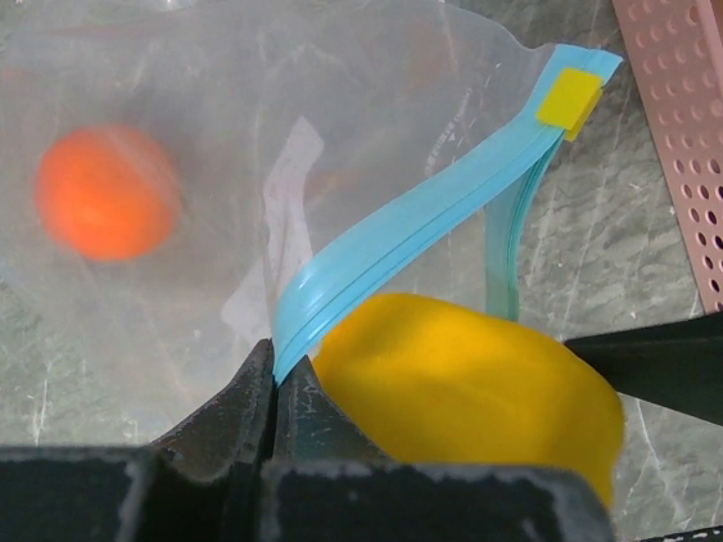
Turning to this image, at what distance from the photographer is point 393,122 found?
34.0cm

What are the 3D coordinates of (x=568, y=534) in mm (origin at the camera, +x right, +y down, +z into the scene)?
(12, 15, 32)

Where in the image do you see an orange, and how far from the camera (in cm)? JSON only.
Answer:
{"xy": [104, 192], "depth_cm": 26.9}

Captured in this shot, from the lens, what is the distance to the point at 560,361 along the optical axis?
0.501ft

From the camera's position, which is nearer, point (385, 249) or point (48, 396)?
point (385, 249)

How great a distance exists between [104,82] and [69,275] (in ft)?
0.403

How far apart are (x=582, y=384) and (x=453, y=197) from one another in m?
0.065

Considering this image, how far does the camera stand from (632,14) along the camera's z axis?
0.324m

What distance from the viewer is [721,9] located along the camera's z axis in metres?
0.339

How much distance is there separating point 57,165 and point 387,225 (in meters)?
0.222

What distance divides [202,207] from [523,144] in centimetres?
24.4

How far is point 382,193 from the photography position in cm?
34.7

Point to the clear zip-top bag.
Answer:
[278,118]

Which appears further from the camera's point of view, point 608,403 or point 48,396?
point 48,396

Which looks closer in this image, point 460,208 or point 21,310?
point 460,208

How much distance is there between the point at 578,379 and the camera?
153mm

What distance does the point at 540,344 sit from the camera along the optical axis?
0.503 feet

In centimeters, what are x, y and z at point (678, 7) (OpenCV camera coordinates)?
(15.0, -12.5, 28.1)

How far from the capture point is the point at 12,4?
31.4cm
